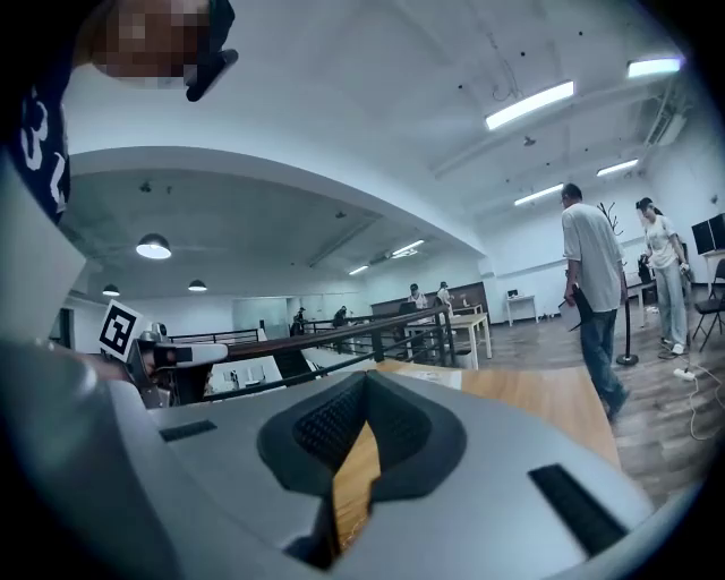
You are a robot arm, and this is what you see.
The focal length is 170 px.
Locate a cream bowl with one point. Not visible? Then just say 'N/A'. N/A
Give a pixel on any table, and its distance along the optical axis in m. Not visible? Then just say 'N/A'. (521, 299), 3.65 metres
